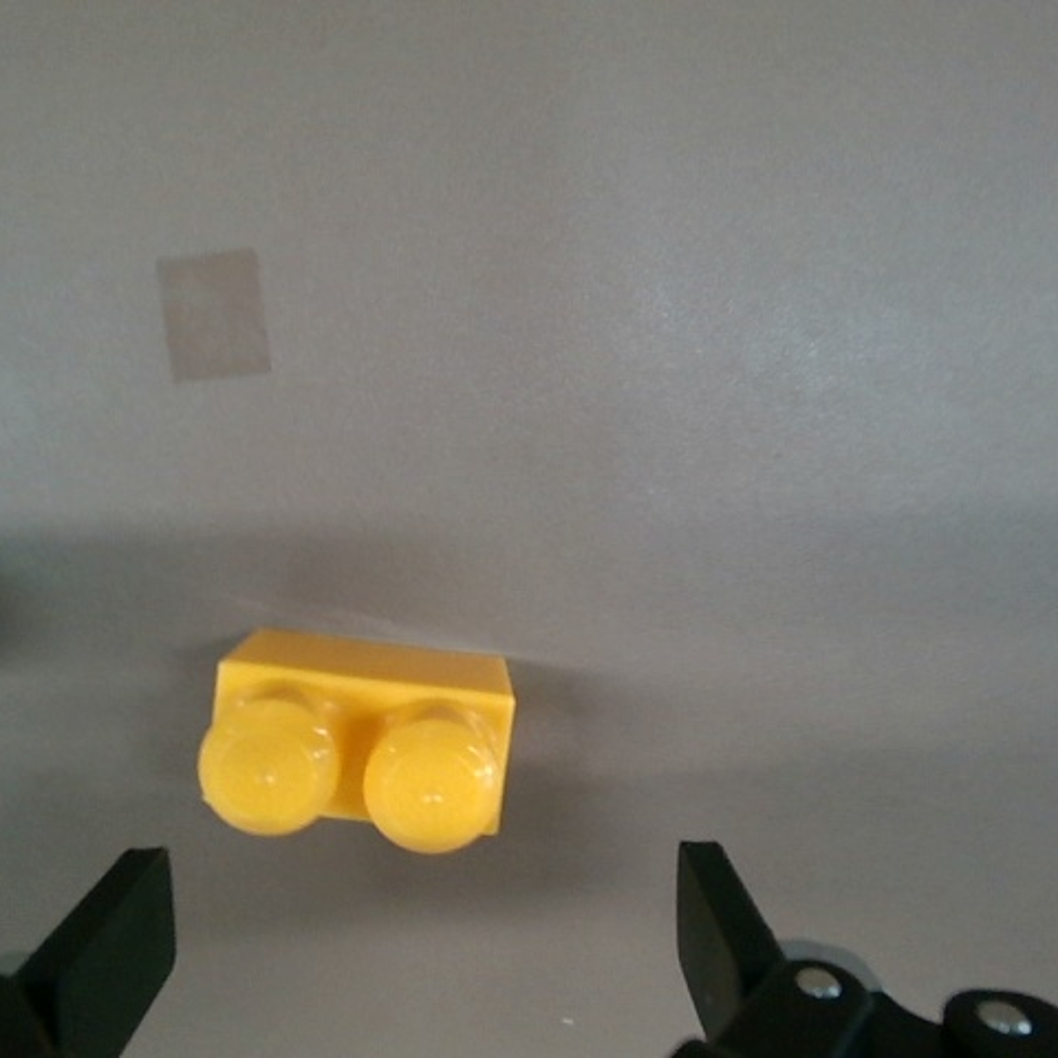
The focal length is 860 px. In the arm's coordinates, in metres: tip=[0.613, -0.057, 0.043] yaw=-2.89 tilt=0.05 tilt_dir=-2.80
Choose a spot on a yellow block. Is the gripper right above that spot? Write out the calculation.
Yellow block: pixel (362, 761)
Spot straight below the gripper: (429, 857)
Gap right in the picture ≈ -0.014 m
Gap up in the picture ≈ 0.015 m
Picture right, in the arm's axes = (cos(yaw), sin(yaw)) = (cos(-2.89), sin(-2.89)) = (-0.969, -0.249)
Picture up, in the arm's axes = (-sin(yaw), cos(yaw)) = (0.249, -0.969)
Move = gap right · picture right + gap up · picture up = -0.014 · (-0.969, -0.249) + 0.015 · (0.249, -0.969) = (0.017, -0.011) m
Target = tip + move = (0.613, -0.057) + (0.017, -0.011) = (0.630, -0.068) m
Distance to move = √(0.017² + (-0.011)²) = 0.02025 m
Lined up (within 0.02 m)? 0.02025 ≥ 0.02, so no
